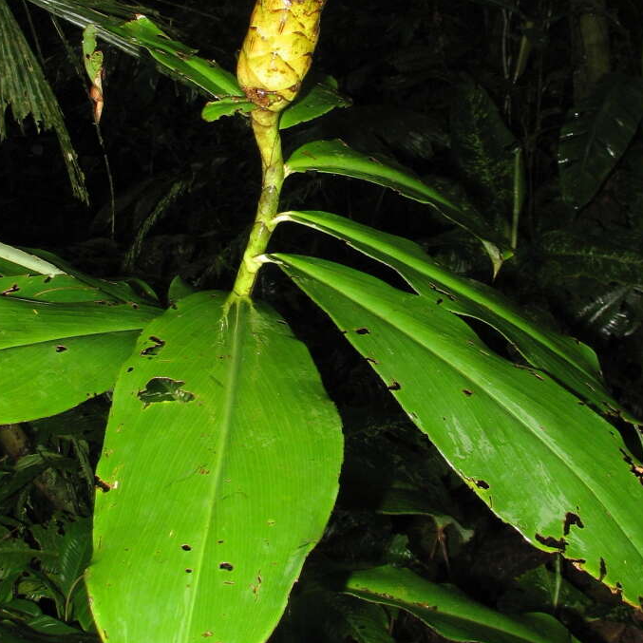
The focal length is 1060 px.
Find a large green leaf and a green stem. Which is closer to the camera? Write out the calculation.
Large green leaf: at (207, 504), depth ≈ 42.4 cm
Green stem: at (265, 200), depth ≈ 54.5 cm
Depths: 42.4 < 54.5
Closer: large green leaf
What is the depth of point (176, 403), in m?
0.46
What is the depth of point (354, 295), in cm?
53.7
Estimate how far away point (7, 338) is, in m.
0.51
